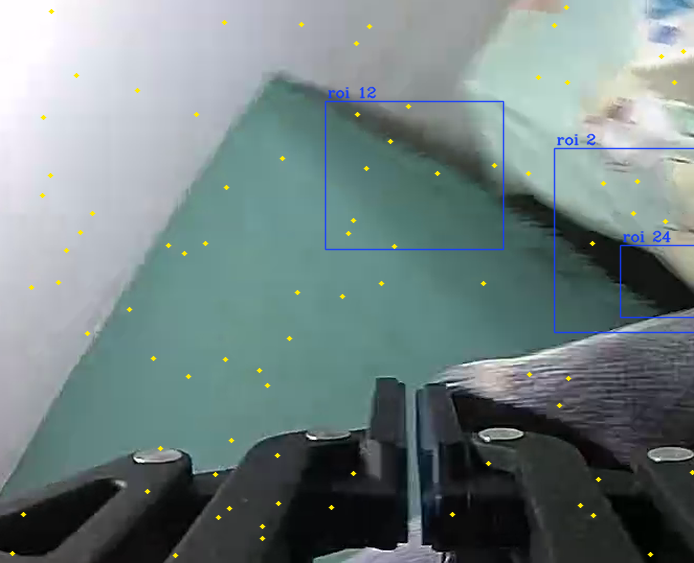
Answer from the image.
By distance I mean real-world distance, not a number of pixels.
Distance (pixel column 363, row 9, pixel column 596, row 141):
9.2 inches
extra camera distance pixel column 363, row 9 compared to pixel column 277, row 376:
8.8 inches
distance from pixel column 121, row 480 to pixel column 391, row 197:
11.8 inches
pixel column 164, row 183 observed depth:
23.7 inches
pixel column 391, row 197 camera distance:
14.8 inches
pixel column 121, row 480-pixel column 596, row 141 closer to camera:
pixel column 121, row 480
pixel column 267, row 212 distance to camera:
18.5 inches
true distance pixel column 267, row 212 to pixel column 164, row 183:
6.5 inches
